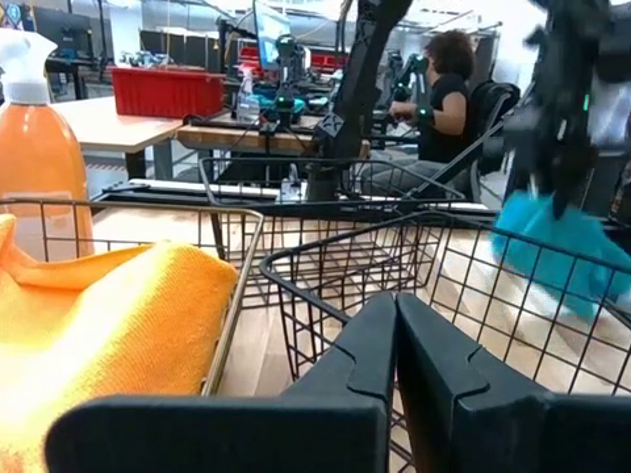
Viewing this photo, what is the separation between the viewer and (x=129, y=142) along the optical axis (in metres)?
1.423

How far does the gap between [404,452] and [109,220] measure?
22.90 inches

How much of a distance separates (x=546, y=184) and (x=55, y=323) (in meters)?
0.485

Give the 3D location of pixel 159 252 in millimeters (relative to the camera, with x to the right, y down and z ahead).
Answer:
(-93, 10, 267)

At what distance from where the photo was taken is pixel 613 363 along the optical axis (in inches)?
15.69

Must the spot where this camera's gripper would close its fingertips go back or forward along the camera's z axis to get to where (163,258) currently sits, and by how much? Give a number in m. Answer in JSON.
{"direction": "forward", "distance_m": 0.154}

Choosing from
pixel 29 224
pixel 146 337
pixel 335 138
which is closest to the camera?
pixel 146 337

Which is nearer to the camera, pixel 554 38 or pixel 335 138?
pixel 554 38

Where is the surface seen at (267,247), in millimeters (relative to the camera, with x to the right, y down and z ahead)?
(-68, 16, 634)

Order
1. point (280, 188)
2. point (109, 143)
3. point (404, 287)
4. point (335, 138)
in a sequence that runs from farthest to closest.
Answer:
1. point (109, 143)
2. point (280, 188)
3. point (335, 138)
4. point (404, 287)

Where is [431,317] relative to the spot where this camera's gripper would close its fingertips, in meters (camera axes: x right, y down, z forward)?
(0.003, -0.003, -0.022)

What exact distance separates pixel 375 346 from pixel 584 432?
0.042m

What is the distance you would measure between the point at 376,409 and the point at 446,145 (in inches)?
84.97

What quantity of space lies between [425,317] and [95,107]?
2.475 m

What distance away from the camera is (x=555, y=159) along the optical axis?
1.481ft

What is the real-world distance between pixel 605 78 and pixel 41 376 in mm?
528

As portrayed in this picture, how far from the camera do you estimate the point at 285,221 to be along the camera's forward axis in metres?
0.737

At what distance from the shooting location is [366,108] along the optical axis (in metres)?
0.695

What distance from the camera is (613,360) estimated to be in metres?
0.403

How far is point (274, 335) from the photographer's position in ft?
1.402

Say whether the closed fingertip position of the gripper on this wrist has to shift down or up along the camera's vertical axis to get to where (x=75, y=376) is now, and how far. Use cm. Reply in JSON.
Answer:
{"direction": "down", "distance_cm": 4.4}

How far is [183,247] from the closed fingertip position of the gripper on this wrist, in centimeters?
18.9

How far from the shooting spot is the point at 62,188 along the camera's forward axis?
420 millimetres

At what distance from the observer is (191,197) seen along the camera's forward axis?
0.801 metres

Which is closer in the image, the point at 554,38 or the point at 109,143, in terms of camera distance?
the point at 554,38

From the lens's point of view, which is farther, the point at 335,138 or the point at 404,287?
the point at 335,138

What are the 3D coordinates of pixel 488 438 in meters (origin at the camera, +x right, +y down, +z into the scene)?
(0.021, 0.024, 0.049)
